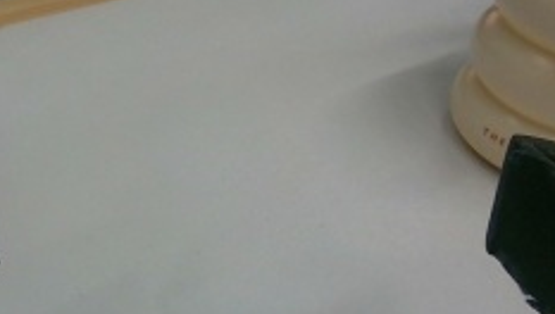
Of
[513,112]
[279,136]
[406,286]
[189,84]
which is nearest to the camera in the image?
[406,286]

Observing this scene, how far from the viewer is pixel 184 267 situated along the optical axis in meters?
0.211

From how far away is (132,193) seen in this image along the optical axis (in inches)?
9.35

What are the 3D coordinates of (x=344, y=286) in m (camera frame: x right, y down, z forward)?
(0.025, 0.051, 0.213)

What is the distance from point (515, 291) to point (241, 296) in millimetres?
106

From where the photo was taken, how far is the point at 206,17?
14.77 inches

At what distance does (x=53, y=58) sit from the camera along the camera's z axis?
319 mm

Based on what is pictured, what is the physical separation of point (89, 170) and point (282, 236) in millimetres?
100

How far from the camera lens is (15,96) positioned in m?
0.285

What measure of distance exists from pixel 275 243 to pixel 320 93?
0.118 meters

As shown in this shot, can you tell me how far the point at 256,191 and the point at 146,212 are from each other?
5.2 cm

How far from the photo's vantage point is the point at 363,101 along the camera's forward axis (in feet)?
1.020

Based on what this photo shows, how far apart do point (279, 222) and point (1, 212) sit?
0.415ft

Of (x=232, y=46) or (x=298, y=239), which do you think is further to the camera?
(x=232, y=46)

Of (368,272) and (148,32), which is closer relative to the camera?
(368,272)

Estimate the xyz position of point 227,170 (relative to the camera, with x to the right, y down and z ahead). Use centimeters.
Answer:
(-2.5, 0.6, 25.6)

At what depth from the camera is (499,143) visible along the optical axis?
0.855 ft

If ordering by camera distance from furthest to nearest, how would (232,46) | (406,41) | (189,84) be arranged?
(406,41) > (232,46) > (189,84)

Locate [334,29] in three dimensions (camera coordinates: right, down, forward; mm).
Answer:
(39, -90, 374)

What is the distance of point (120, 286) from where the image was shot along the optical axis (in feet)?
0.655

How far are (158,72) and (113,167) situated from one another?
0.090 metres

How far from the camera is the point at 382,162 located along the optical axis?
27.2cm

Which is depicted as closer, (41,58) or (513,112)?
(513,112)
